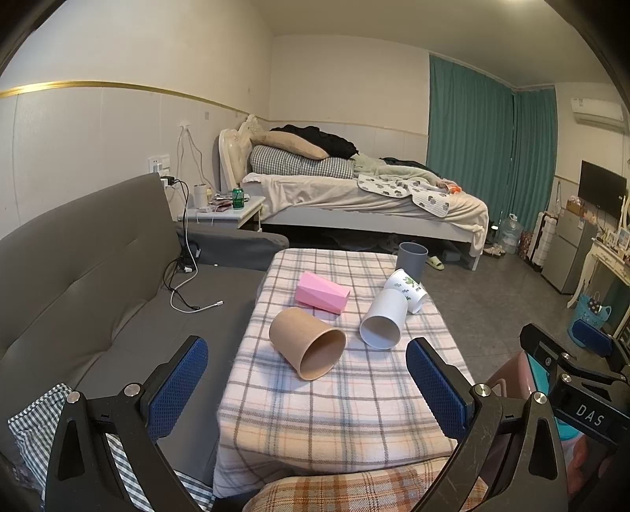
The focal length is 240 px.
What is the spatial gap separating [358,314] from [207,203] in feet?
3.968

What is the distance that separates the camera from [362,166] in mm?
2088

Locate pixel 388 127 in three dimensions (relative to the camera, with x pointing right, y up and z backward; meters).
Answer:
(1.057, 1.816, -2.596)

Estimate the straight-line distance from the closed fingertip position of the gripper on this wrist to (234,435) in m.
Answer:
0.225

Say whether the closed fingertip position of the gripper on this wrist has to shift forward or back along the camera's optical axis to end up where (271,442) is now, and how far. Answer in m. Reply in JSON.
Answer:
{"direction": "forward", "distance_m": 0.108}

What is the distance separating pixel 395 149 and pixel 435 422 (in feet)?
10.467

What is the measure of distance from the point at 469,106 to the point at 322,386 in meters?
3.859

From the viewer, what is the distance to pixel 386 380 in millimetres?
330

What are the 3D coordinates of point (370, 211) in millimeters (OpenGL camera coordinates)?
(456, 413, -1646)

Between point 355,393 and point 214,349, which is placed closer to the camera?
point 355,393

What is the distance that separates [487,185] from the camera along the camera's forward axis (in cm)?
270.8

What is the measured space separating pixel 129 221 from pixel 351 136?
9.161ft

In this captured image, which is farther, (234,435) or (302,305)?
(302,305)

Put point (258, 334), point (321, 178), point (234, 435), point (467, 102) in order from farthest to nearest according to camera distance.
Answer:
point (467, 102)
point (321, 178)
point (258, 334)
point (234, 435)

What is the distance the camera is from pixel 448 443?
216 mm

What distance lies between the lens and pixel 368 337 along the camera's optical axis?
1.309ft

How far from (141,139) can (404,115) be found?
9.783 ft

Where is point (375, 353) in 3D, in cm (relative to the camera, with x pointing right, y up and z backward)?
(11.8, -14.2, -38.2)

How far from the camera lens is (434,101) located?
7.619 ft

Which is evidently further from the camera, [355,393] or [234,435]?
[355,393]

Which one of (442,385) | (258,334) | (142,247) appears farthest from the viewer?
(142,247)

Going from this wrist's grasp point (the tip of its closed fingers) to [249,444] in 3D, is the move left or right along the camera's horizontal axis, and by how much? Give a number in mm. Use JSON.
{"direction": "left", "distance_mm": 69}

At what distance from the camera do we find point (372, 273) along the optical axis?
630mm

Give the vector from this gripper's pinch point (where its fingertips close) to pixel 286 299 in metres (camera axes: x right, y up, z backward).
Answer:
(-0.041, -0.029, -0.382)

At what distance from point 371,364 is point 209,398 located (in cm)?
39.8

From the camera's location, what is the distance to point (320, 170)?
1732 mm

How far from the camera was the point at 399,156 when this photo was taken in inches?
108.27
